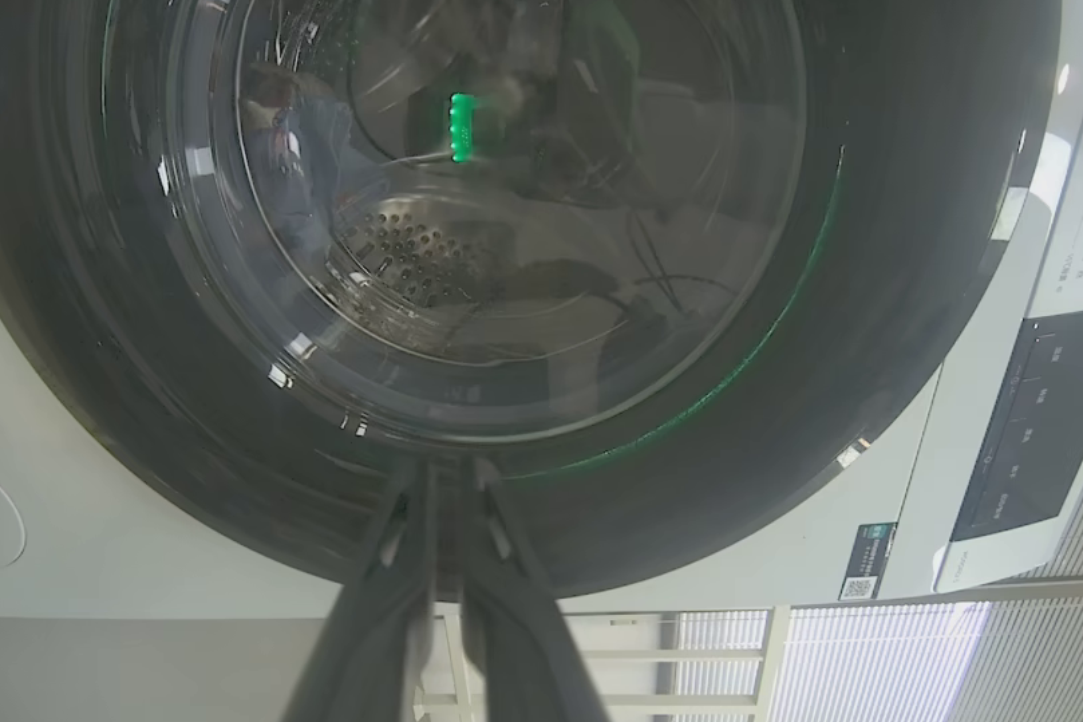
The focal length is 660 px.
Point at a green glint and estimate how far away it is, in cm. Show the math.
Position in the image: (459, 97)
Endpoints: (460, 162), (462, 94)
Size in the image = sqrt((462 - 460)^2 + (162 - 94)^2) = 68 px
Actual size ≈ 3.6 cm
Distance = focal length * actual size / size in the image = 660 * 3.6 / 68 = 34.9 cm
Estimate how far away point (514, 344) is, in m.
0.403
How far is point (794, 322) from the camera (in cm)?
33.4
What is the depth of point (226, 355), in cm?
37.9
